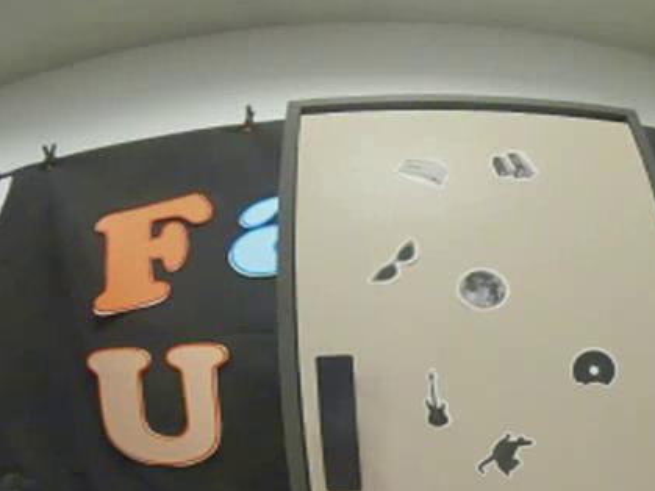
camera range to the spot at column 369, row 277 (mm) = 474
camera-to-spot at column 443, row 238 distance (mm) = 484
the spot at column 583, row 43 observed depth (mm) = 1988
closer: the spot at column 61, row 401 or the spot at column 444, row 377 = spot at column 444, row 377
